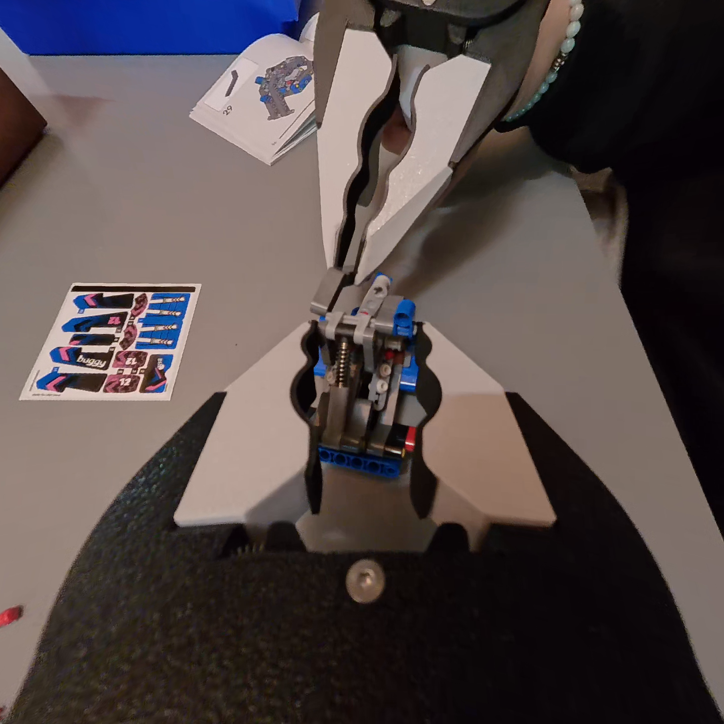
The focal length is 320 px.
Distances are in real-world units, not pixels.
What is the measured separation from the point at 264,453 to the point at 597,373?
7.52 inches

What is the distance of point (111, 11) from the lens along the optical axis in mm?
295

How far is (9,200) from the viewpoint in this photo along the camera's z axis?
0.25m

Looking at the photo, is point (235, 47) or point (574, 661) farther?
point (235, 47)

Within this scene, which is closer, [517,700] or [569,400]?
[517,700]

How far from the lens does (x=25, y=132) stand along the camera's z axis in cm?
26.2

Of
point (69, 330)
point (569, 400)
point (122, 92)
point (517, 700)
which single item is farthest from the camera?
point (122, 92)

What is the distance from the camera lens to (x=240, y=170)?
0.844 feet

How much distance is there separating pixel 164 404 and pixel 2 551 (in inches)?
3.58

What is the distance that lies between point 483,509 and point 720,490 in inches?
8.67

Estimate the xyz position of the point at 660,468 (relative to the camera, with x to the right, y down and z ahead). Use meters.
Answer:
(0.152, 0.054, 0.161)

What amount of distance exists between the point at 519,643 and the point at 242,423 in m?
0.07

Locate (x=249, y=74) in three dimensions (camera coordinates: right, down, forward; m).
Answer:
(-0.099, -0.252, 0.283)

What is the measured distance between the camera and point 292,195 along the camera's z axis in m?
0.24

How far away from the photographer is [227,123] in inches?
10.86

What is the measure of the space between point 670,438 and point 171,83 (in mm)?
479

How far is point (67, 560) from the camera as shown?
0.501 ft

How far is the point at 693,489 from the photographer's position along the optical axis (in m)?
0.16

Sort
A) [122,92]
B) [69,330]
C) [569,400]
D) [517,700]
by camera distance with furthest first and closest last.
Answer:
[122,92], [69,330], [569,400], [517,700]

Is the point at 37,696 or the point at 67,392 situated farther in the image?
the point at 67,392

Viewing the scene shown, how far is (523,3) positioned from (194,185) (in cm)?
23.1

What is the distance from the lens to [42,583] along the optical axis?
14.9 cm

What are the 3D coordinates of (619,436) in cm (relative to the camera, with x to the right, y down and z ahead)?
(13.6, 3.9, 16.8)
